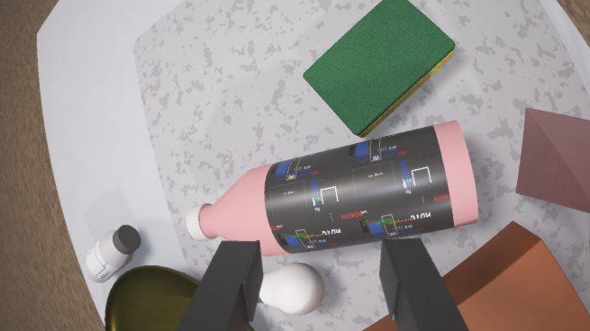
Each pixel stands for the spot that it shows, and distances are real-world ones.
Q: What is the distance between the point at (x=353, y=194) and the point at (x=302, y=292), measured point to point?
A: 9.0cm.
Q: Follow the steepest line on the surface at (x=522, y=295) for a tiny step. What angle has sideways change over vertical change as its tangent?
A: 90°.
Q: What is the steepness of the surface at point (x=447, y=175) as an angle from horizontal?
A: 1°.
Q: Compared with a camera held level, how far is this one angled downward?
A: 67°.
